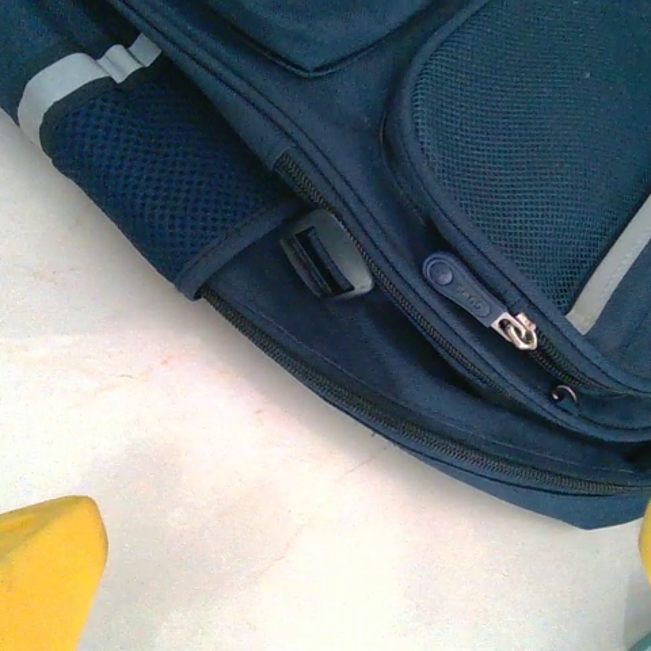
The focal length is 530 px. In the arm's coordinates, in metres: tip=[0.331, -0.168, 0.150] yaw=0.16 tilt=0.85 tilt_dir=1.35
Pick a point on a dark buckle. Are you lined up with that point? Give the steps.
Dark buckle: at (323, 259)
Going straight down, the gripper lands at: (244, 503)
Gap right in the image ≈ 0.011 m
Gap up in the image ≈ 0.078 m
Image right, in the arm's axes = (cos(yaw), sin(yaw)) = (cos(0.16), sin(0.16)) = (0.987, 0.159)
Image up, in the arm's axes = (-sin(yaw), cos(yaw)) = (-0.159, 0.987)
Move = gap right × image right + gap up × image up = 0.011 × (0.987, 0.159) + 0.078 × (-0.159, 0.987) = (-0.002, 0.079) m
Target = tip + move = (0.331, -0.168) + (-0.002, 0.079) = (0.329, -0.089) m
Distance to move = √((-0.002)² + 0.079²) = 0.079 m
Lined up (within 0.02 m)? 0.079 ≥ 0.02, so no
